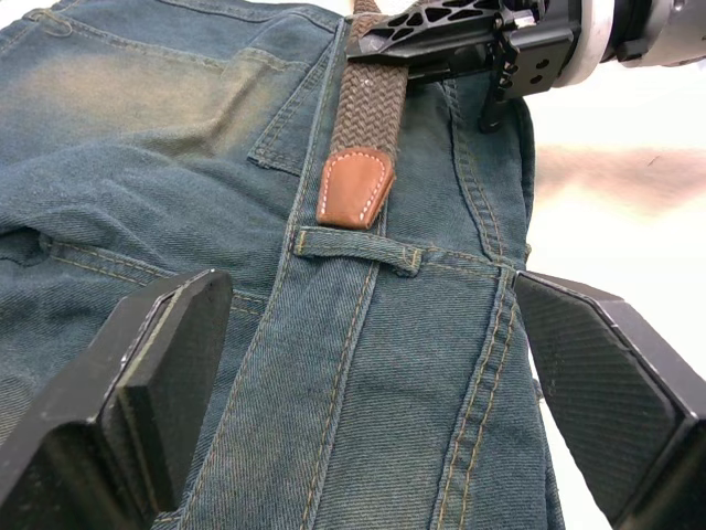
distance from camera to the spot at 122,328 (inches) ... 3
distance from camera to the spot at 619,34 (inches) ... 8
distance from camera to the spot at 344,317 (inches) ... 6
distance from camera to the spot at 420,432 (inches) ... 6
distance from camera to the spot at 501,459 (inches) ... 6
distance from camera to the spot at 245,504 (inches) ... 5
